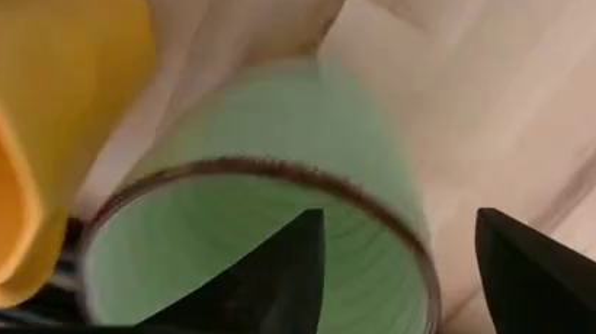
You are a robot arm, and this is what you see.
Q: The orange mug @ <0, 99> sideways from the fingers: how far?
[A] left: 9 centimetres
[B] right: 9 centimetres
A: [A]
